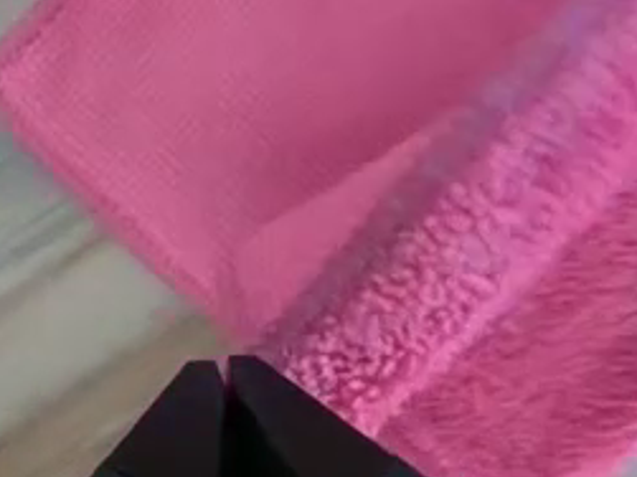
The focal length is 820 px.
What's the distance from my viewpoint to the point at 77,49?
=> 15.2 cm
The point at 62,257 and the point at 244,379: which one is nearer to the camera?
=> the point at 244,379
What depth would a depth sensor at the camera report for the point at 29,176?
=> 15.9 cm
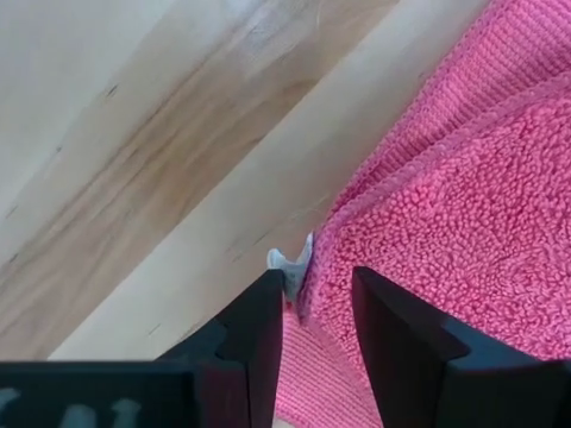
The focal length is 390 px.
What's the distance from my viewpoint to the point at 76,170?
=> 12.1 cm
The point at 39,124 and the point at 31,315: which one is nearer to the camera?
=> the point at 39,124
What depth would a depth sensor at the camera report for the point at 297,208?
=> 12.4 cm
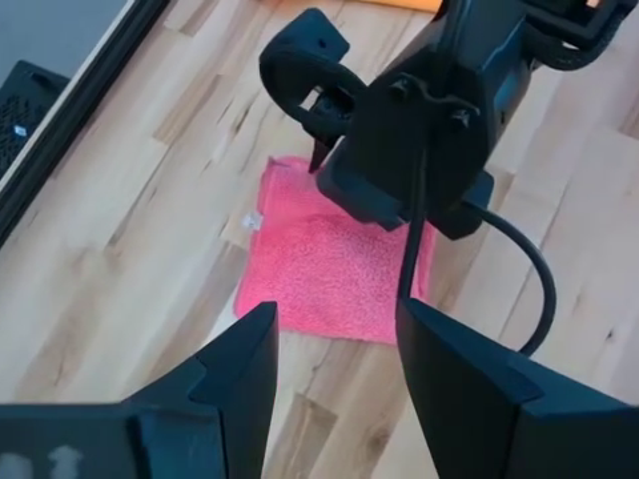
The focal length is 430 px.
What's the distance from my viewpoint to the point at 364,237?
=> 37.6 cm
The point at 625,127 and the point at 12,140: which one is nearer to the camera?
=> the point at 625,127
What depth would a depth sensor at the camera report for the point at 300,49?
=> 27.4 cm
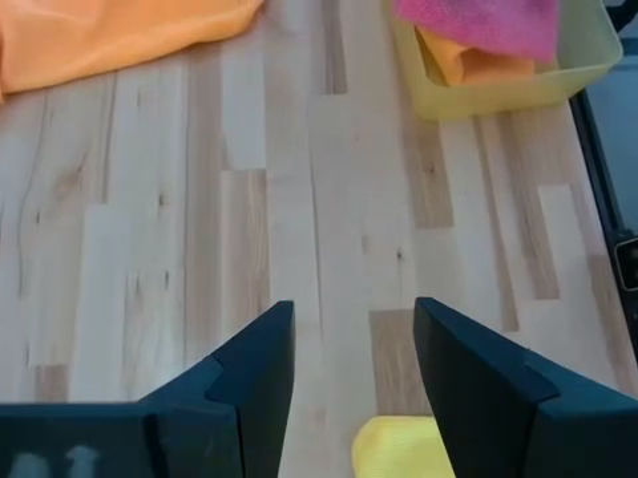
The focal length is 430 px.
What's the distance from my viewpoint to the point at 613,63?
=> 39.0 cm
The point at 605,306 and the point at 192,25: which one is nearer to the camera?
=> the point at 605,306
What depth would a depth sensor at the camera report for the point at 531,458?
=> 5.9 cm
